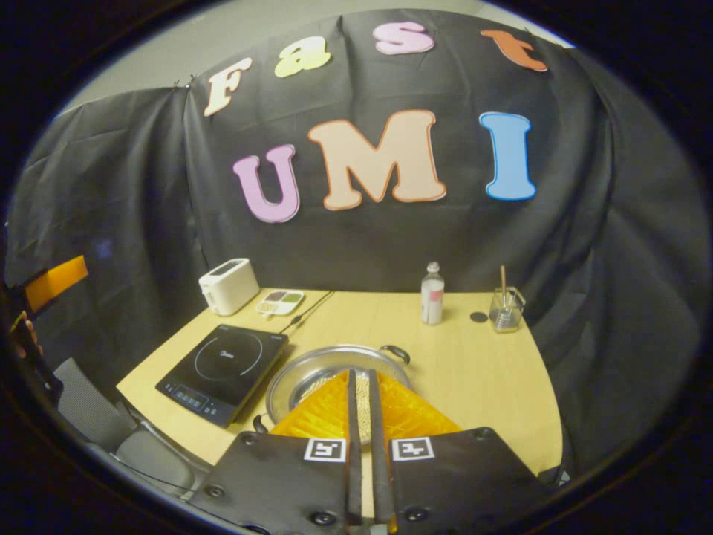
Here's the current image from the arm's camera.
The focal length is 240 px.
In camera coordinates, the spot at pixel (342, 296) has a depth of eighty-five centimetres.
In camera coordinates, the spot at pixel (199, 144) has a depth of sixty-six centimetres.
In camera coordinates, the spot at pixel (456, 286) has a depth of seventy-five centimetres.
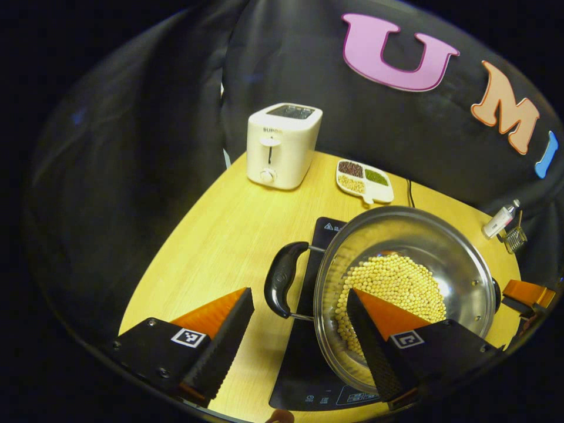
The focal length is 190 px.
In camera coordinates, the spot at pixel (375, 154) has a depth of forty-nine centimetres.
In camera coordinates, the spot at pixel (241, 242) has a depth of twenty-eight centimetres.
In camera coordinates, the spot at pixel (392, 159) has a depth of forty-eight centimetres.
